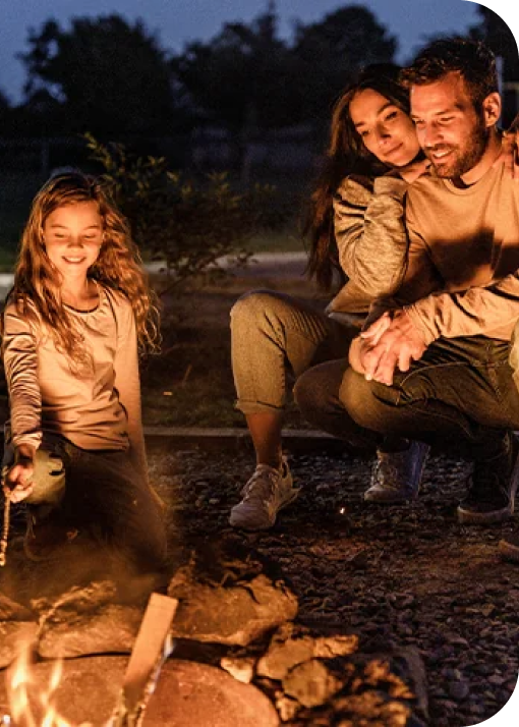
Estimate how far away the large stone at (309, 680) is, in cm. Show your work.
Opposite edges: (292, 668), (330, 699)
Physical size ~ 11.7 cm
Size in pixels = sqrt((330 - 292)**2 + (699 - 668)**2) = 49 px
Focal length ~ 1130 px
Depth = focal length * physical size / size in pixels = 1130 * 11.7 / 49 = 269.8 cm
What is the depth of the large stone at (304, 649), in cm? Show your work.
Opposite edges: (256, 674), (356, 635)
Physical size ~ 27.2 cm
Size in pixels = sqrt((356 - 256)**2 + (674 - 635)**2) = 107 px
Depth = focal length * physical size / size in pixels = 1130 * 27.2 / 107 = 287.3 cm
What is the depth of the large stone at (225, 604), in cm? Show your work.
Opposite edges: (169, 594), (298, 604)
Physical size ~ 34.3 cm
Size in pixels = sqrt((298 - 169)**2 + (604 - 594)**2) = 129 px
Depth = focal length * physical size / size in pixels = 1130 * 34.3 / 129 = 300.5 cm
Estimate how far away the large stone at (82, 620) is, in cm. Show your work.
Opposite edges: (39, 620), (141, 620)
Physical size ~ 26.6 cm
Size in pixels = 141 - 39 = 102 px
Depth = focal length * physical size / size in pixels = 1130 * 26.6 / 102 = 294.7 cm
